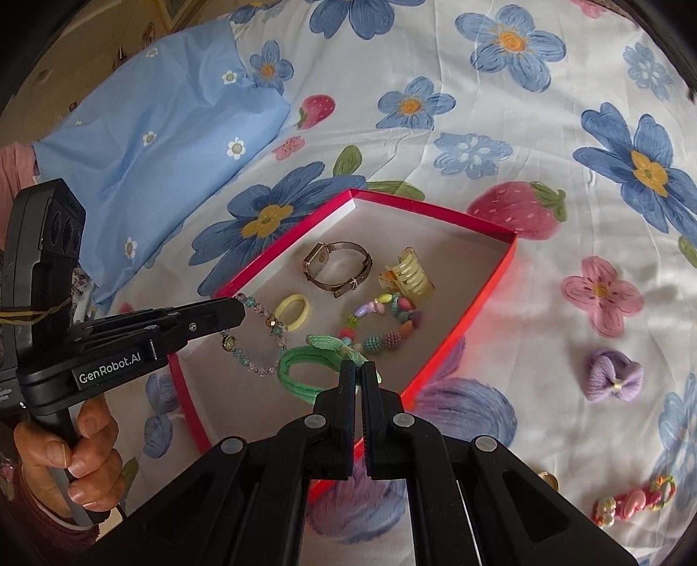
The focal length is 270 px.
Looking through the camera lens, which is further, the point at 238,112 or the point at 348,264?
the point at 238,112

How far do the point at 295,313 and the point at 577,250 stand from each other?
0.274 metres

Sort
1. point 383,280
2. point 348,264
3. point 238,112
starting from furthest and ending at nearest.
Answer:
point 238,112, point 348,264, point 383,280

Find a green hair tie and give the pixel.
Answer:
(305,370)

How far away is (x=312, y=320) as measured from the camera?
0.760 feet

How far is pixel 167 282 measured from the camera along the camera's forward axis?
35.2 centimetres

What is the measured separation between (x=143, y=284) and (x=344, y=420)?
0.495 meters

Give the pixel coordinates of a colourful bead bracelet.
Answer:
(384, 322)

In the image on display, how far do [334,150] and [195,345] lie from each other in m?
0.383

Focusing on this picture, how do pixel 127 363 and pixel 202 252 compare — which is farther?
pixel 202 252

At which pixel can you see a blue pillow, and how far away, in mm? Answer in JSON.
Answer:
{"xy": [153, 131], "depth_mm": 464}

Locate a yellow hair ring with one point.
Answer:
[292, 312]

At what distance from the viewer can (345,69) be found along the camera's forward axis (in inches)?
15.69

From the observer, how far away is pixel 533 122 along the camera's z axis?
28.3cm

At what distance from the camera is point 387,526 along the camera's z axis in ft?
0.351

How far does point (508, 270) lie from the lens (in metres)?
0.201

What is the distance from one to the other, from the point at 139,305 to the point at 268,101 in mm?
540

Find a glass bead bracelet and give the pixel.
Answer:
(253, 344)

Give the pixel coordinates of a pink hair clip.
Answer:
(636,501)

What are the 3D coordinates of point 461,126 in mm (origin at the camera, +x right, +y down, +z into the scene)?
(172, -274, 338)

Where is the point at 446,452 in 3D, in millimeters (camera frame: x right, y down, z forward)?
(25, 42, 61)

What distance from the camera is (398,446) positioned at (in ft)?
0.233

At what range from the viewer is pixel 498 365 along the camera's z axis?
15.6 cm
